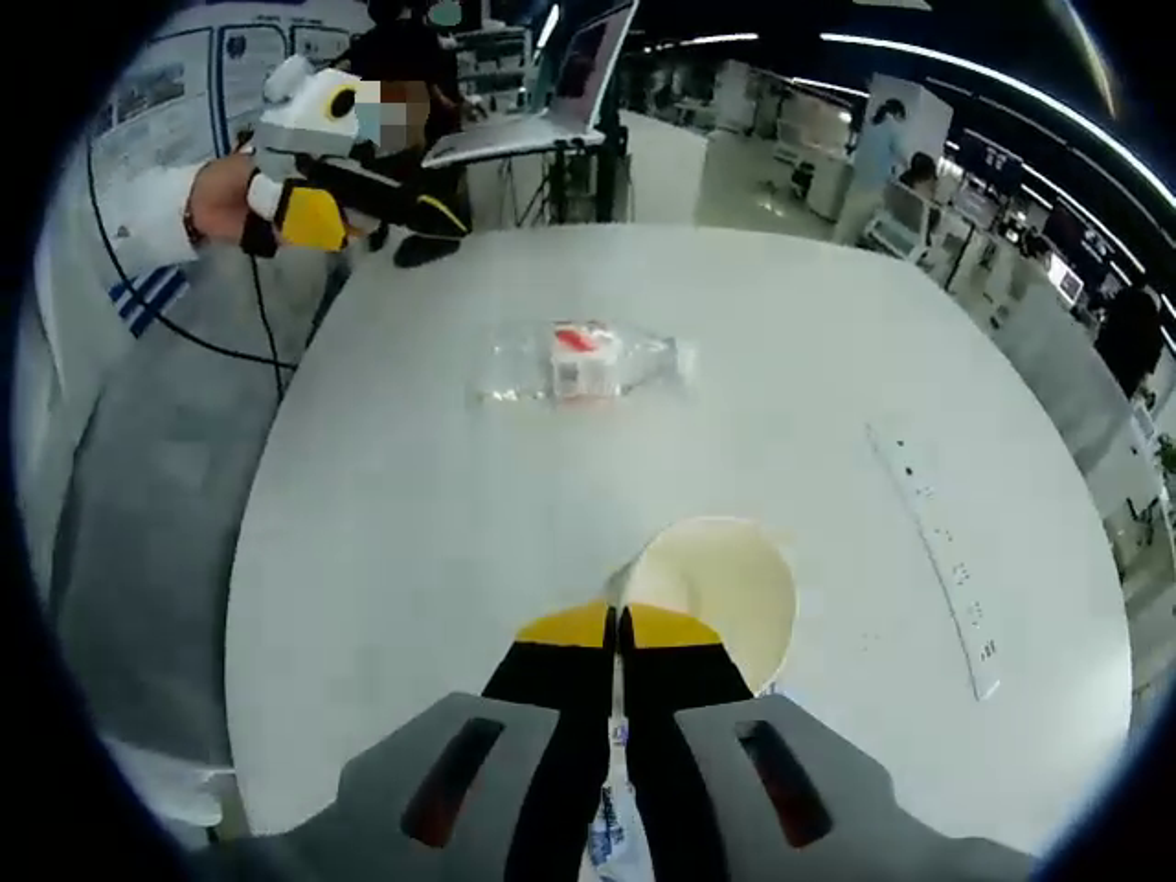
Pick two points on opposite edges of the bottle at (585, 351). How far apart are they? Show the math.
True size ≈ 6.1 cm
Endpoints: (585, 322), (585, 401)
Size in the image = 401 − 322 = 79 px
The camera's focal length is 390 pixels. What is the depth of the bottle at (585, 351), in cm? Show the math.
Depth = focal length × true size ÷ size in the image = 390 × 6.1 ÷ 79 = 30.1 cm
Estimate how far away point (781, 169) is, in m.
3.707
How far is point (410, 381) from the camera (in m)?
0.320
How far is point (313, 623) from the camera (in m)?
0.176
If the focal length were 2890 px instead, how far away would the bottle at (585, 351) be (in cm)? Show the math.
Depth = focal length × true size ÷ size in the image = 2890 × 6.1 ÷ 79 = 223.2 cm
